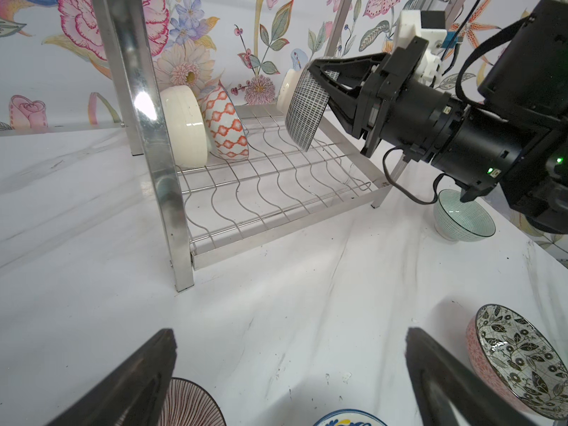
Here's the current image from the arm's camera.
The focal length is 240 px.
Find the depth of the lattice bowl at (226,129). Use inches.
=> 14
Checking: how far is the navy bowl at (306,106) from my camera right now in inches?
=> 11
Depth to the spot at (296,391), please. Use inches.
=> 11
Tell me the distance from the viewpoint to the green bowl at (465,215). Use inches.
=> 19
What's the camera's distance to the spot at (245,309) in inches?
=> 12
